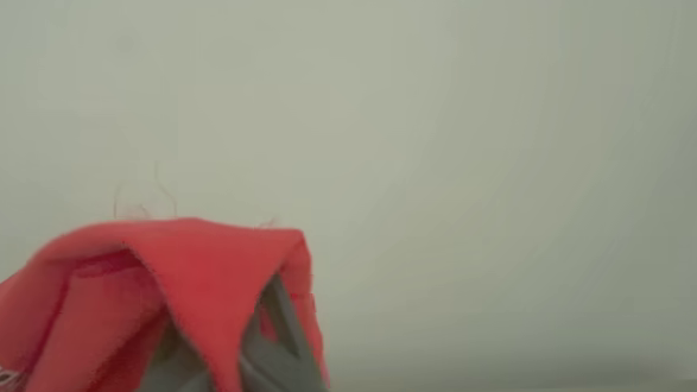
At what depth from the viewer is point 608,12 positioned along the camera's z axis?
1.597ft

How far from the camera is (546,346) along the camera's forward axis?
2.315ft

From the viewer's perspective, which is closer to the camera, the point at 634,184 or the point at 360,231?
the point at 360,231

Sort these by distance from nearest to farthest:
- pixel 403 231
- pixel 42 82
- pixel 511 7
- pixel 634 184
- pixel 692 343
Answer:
1. pixel 42 82
2. pixel 511 7
3. pixel 403 231
4. pixel 634 184
5. pixel 692 343

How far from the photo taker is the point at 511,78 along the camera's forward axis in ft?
1.603

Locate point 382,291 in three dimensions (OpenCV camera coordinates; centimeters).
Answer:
(3.3, 9.1, 55.8)

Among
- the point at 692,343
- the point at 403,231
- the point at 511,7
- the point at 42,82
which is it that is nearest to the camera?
the point at 42,82

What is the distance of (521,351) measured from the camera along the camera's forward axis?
690mm

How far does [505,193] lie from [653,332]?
0.372 metres

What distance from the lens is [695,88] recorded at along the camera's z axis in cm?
56.7

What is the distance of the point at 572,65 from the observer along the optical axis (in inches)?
19.81

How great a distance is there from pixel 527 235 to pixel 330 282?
0.203 metres

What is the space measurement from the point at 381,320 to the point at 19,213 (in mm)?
349

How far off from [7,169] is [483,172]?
382 millimetres

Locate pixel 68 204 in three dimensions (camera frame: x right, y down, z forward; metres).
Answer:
(-0.200, 0.005, 0.394)

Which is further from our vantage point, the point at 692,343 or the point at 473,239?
the point at 692,343

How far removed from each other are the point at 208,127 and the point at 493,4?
0.729ft

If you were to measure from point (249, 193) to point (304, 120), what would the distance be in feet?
0.228

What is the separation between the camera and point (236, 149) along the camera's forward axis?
0.427m

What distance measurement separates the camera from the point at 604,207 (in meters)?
0.613

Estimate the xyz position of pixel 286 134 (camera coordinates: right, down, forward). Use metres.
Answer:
(-0.046, -0.046, 0.438)

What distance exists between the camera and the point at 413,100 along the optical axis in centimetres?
46.4
